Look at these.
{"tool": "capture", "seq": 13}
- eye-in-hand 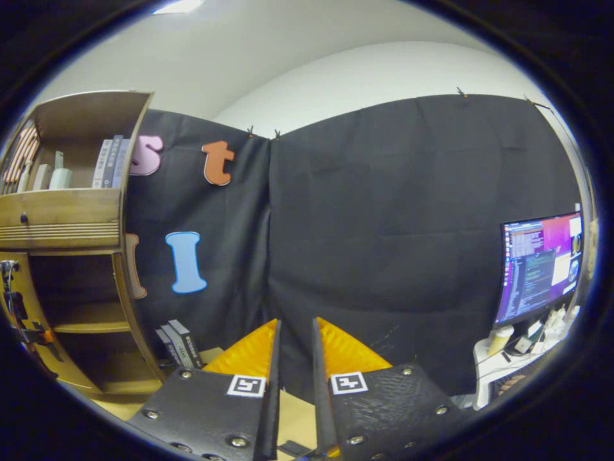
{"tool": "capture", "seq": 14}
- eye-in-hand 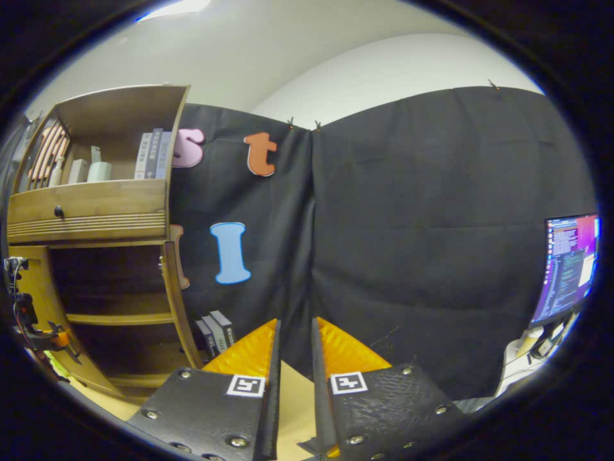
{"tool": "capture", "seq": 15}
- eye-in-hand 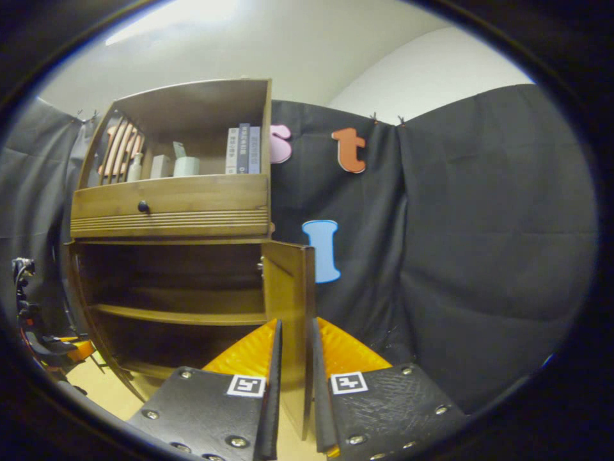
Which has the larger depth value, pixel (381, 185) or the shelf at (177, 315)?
Of the pair pixel (381, 185) and the shelf at (177, 315), the one farther out is pixel (381, 185).
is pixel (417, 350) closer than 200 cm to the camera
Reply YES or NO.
YES
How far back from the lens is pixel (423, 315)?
Seen from the camera, pixel (423, 315) lies at a depth of 74.6 cm.
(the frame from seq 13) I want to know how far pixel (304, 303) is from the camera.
Pixel (304, 303) appears at a camera distance of 88.3 cm.
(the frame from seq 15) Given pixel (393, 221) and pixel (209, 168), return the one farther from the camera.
Of pixel (393, 221) and pixel (209, 168), the one with the larger depth is pixel (393, 221).
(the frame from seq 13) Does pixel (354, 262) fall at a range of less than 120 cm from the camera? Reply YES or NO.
YES
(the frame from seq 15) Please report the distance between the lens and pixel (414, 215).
The camera is separated from pixel (414, 215) by 91.7 cm.
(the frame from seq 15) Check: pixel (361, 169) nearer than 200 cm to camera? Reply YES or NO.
YES
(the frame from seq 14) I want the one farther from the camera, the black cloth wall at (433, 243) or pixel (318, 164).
Measured from the camera, the farther of the black cloth wall at (433, 243) and pixel (318, 164) is pixel (318, 164).
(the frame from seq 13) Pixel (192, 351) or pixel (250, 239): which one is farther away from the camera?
For pixel (192, 351) versus pixel (250, 239), the deeper object is pixel (250, 239).
